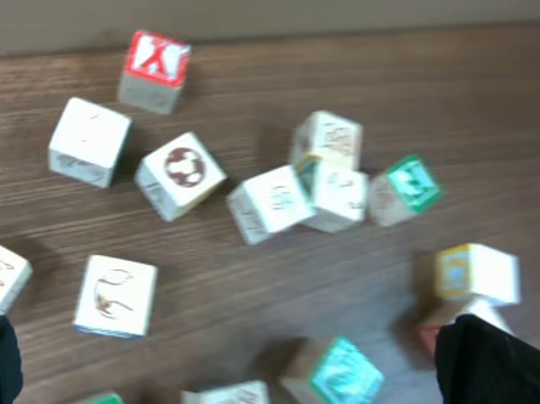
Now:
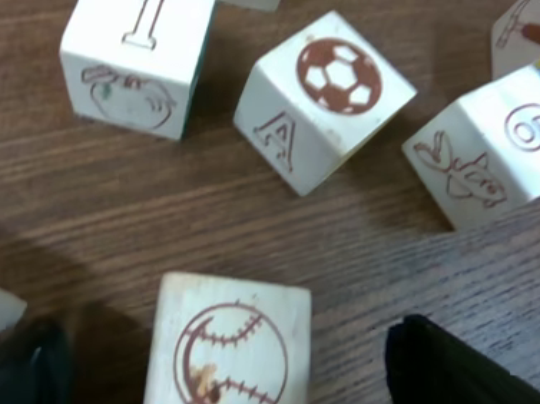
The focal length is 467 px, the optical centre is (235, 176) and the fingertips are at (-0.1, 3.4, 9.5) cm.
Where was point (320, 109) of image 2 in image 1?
[173, 183]
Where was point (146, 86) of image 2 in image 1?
[90, 166]
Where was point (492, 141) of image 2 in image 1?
[256, 203]
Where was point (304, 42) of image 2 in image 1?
[170, 148]
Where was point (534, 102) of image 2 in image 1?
[283, 185]
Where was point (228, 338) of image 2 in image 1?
[115, 283]
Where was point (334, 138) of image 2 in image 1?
[177, 198]
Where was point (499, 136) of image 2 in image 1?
[261, 201]
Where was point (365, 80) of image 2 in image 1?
[199, 170]
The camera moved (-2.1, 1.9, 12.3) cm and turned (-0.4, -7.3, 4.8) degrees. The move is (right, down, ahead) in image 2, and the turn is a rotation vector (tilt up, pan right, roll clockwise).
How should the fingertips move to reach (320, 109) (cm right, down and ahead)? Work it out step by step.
In image 1: (173, 183)
Lens distortion: small
Without the rotation = (173, 183) rotated by (0.4, 7.3, -4.8) degrees = (233, 182)
Disparity in x = 233 − 320 = -87 px
Pixels from centre = 233 − 235 = -2 px
Depth = (focal length × move right − pixels from centre × move ahead) ÷ disparity = (467 × (-2.1) − (-2) × 12.3) ÷ (-87) = (-980.7 − (-24.6)) ÷ (-87) = -956.1 ÷ (-87) = 11.0 cm
Right of the camera = (x − centre x) × depth ÷ focal length = (320 − 235) × 11.0 ÷ 467 = 2.0 cm
Down from the camera = (y − centre y) × depth ÷ focal length = (109 − 176) × 11.0 ÷ 467 = -1.6 cm
From the fingertips = (right, down, depth) − fingertips = (2.0, -1.6, 11.0) − (-0.1, 3.4, 9.5) = (2.1, -5.0, 1.5) cm
Would closing now pinch that exact spot? no
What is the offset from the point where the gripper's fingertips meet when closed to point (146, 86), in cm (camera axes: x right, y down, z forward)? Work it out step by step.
In image 1: (90, 166)
Lens distortion: small
Without the rotation = (90, 166) rotated by (0.4, 7.3, -4.8) degrees = (153, 172)
Disparity in y = 172 − 86 = 86 px
Pixels from centre = 172 − 176 = -4 px
Depth = (focal length × move down − pixels from centre × move ahead) ÷ disparity = (467 × 1.9 − (-4) × 12.3) ÷ 86 = (887.3 − (-49.2)) ÷ 86 = 936.5 ÷ 86 = 10.9 cm
Right of the camera = (x − centre x) × depth ÷ focal length = (146 − 235) × 10.9 ÷ 467 = -2.1 cm
Down from the camera = (y − centre y) × depth ÷ focal length = (86 − 176) × 10.9 ÷ 467 = -2.1 cm
From the fingertips = (right, down, depth) − fingertips = (-2.1, -2.1, 10.9) − (-0.1, 3.4, 9.5) = (-2.0, -5.5, 1.4) cm
Would closing now pinch that exact spot? no
